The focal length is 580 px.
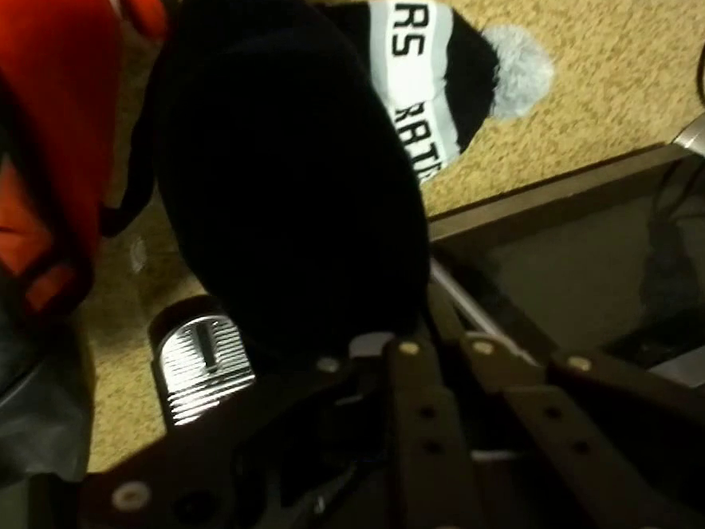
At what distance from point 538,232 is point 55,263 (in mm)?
443

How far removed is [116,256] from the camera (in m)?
0.496

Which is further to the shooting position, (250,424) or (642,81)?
(642,81)

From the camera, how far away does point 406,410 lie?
0.325 feet

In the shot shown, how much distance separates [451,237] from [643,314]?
0.594ft

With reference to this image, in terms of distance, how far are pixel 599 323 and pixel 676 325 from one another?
0.197 ft

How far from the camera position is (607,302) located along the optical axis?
1.701ft

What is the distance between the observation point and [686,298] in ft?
1.719

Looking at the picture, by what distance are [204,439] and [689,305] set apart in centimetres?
51.9

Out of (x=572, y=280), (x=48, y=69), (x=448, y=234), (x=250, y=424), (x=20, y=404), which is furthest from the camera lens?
(x=448, y=234)

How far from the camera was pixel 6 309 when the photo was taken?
37.1cm

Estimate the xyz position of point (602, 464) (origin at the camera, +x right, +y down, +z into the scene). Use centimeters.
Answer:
(3.6, 2.9, 8.8)

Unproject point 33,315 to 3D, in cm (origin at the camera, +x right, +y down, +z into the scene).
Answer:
(-21.6, 3.4, 38.0)

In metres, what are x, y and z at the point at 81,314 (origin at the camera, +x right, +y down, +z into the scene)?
(-0.245, 0.045, 0.513)

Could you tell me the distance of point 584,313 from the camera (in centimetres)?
50.7

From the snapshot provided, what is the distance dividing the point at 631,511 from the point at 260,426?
5.6 cm

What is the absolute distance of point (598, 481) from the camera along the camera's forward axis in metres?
0.083

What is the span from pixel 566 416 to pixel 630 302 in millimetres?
465

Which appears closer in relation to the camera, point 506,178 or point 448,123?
point 448,123

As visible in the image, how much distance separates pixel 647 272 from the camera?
0.552 meters

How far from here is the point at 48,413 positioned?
0.416 meters

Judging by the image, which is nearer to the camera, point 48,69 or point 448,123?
point 48,69

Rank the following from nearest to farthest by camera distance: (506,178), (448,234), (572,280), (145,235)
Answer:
(145,235) → (572,280) → (448,234) → (506,178)
